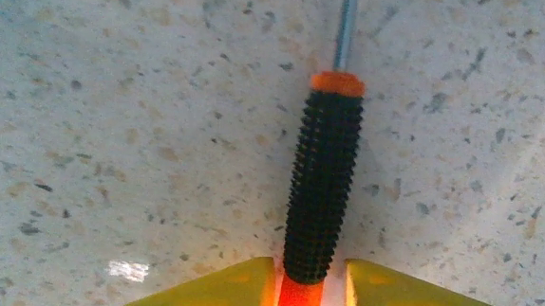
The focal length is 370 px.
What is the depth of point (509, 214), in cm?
9.5
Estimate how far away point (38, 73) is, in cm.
7.6
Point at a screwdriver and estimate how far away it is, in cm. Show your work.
Location: (328, 143)
Opposite edges: (299, 138), (357, 149)
Apparent size = sqrt((357 - 299)^2 + (149 - 138)^2) = 59 px
Physical size ≈ 1.3 cm
Depth = focal length * physical size / apparent size = 370 * 1.3 / 59 = 8.2 cm
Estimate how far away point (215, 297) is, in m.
0.070
